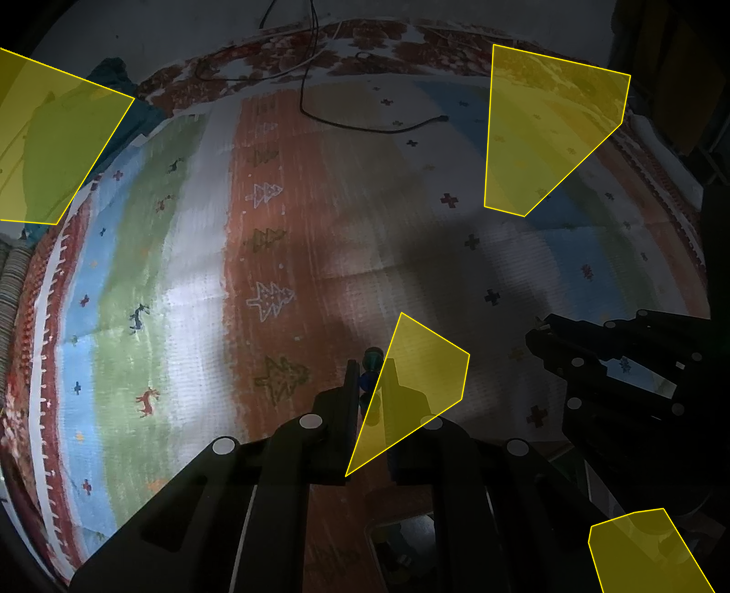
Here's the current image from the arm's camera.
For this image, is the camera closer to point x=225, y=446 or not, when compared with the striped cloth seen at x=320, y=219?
Yes.
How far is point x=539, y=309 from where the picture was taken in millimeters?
230 millimeters or so.
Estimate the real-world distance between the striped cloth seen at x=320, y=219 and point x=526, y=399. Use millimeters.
Around 249 millimeters, point to point.
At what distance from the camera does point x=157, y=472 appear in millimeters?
Estimated at 153 millimeters.
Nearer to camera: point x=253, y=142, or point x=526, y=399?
I'd say point x=526, y=399.
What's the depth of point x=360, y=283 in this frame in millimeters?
About 236 millimeters.
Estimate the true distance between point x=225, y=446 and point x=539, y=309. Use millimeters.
I get 263 millimeters.
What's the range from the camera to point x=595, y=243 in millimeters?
The camera is 266 millimeters from point x=595, y=243.
